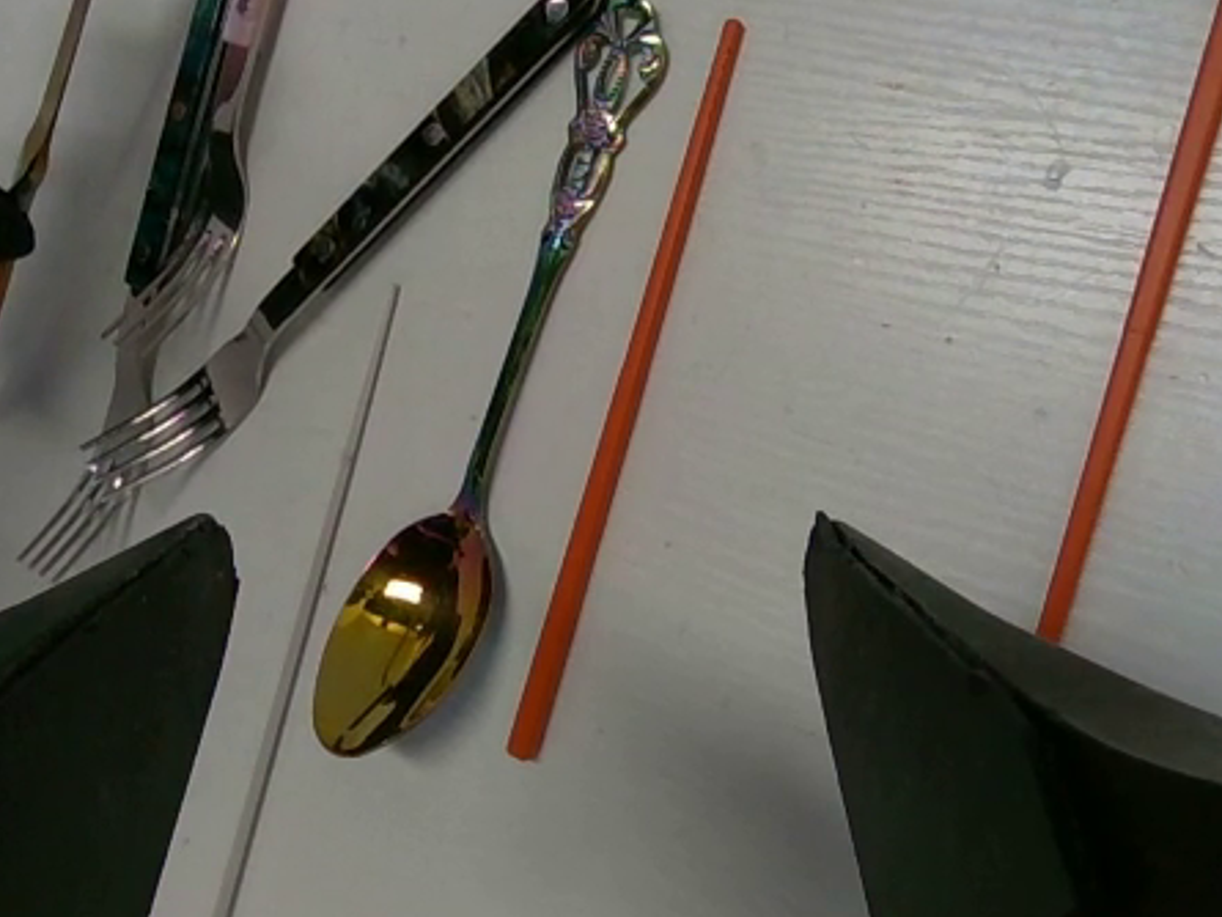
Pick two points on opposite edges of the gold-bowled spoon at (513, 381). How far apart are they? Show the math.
True size ~ 19.3 cm
Edges: (357, 753), (660, 32)
Size in the image = sqrt((660 - 357)**2 + (753 - 32)**2) = 782 px
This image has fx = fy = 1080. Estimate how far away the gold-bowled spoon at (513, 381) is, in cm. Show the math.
Distance from the camera = focal length * true size / size in the image = 1080 * 19.3 / 782 = 26.7 cm
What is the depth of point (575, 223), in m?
0.27
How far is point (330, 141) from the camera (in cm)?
31.9
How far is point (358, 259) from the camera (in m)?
0.31
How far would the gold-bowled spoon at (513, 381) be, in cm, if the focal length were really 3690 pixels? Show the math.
Distance from the camera = focal length * true size / size in the image = 3690 * 19.3 / 782 = 91.1 cm
